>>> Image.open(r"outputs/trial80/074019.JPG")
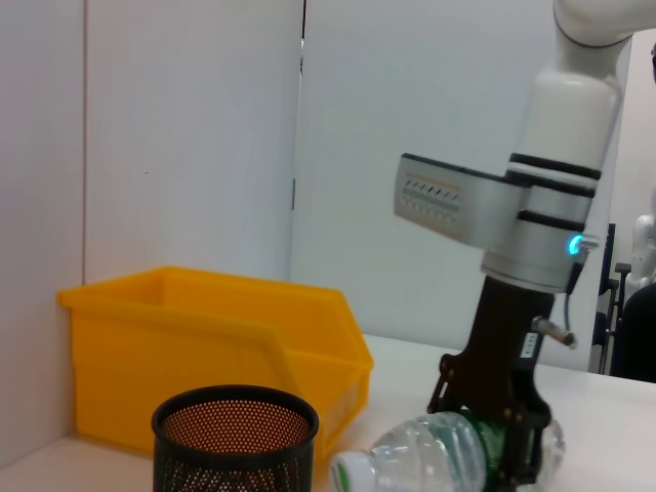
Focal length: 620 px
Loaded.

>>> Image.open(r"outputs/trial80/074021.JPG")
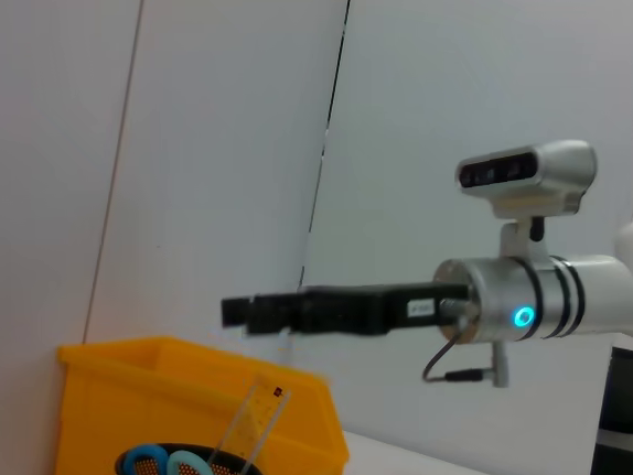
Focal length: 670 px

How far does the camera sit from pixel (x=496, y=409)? roughly 0.836 m
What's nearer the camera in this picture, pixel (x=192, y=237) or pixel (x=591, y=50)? pixel (x=192, y=237)
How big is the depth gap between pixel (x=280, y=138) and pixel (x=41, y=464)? roughly 0.283 m
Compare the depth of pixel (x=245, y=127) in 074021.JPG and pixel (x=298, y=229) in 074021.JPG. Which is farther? pixel (x=298, y=229) in 074021.JPG
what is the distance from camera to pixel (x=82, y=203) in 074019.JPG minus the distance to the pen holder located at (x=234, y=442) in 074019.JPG roughly 0.146 m
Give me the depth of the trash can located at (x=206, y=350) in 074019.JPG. roughly 0.431 m
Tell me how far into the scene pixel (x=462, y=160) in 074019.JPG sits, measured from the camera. roughly 0.768 m
